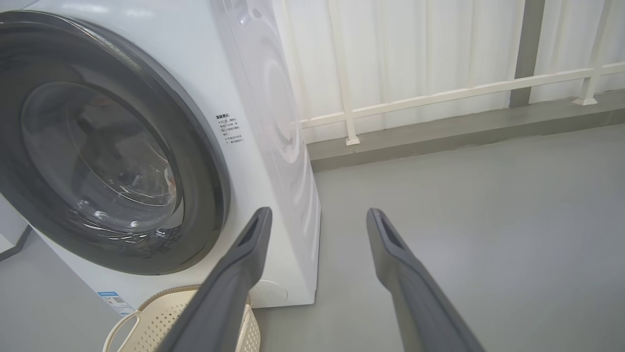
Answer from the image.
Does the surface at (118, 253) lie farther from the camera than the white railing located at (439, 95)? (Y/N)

N

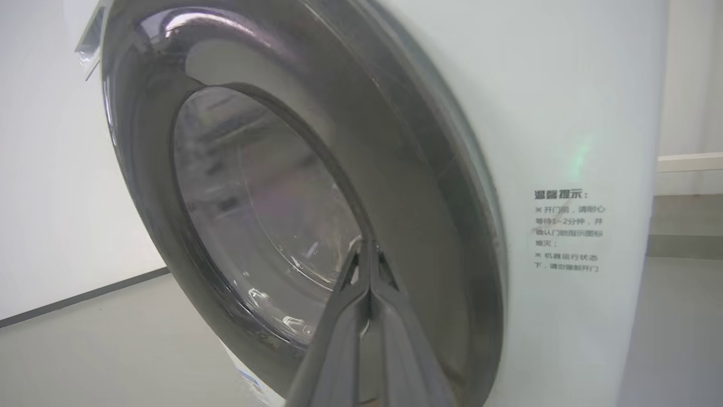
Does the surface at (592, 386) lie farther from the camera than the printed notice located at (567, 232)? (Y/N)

Y

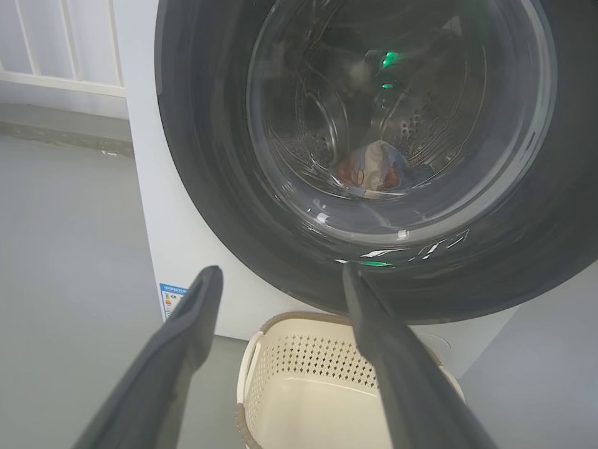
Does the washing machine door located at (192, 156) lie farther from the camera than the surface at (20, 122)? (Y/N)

N

